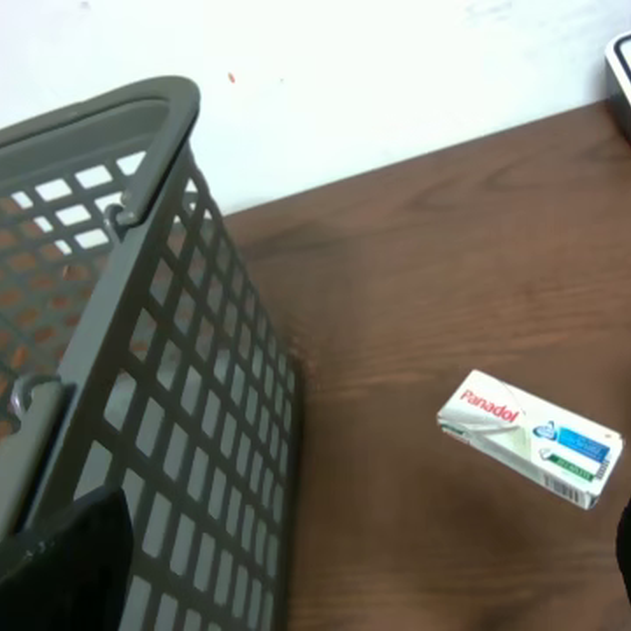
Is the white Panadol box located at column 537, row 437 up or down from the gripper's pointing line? down
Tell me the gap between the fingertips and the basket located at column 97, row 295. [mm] approx. 178mm
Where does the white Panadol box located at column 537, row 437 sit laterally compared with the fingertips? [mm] right 110mm
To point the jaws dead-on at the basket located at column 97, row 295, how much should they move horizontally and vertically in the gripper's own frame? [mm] left 111mm; down 21mm
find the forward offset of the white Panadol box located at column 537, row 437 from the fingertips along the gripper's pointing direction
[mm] approx. 241mm
